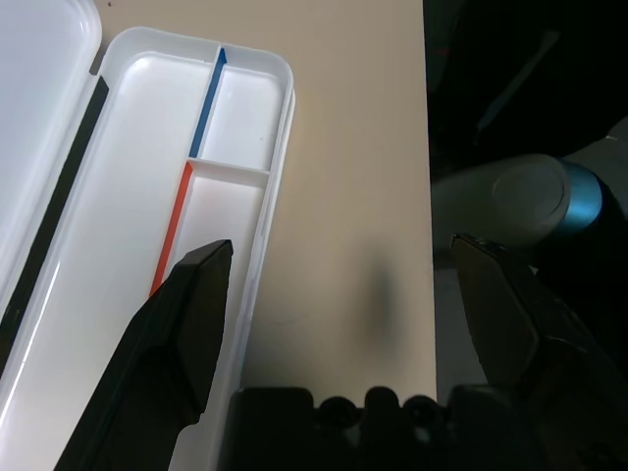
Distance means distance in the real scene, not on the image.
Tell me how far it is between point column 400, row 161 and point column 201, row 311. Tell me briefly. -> My estimate is 13.5 cm.
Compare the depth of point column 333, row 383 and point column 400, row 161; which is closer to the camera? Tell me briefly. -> Point column 333, row 383, by the look of it.
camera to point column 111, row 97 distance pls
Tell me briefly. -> It's roughly 18.1 cm from the lens.
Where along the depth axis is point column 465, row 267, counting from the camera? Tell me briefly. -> I'd say 11.2 cm.
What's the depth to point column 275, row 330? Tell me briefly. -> Around 16.4 cm.
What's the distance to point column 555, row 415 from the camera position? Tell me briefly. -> About 7.4 cm.
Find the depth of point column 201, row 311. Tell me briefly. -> I'd estimate 9.4 cm.
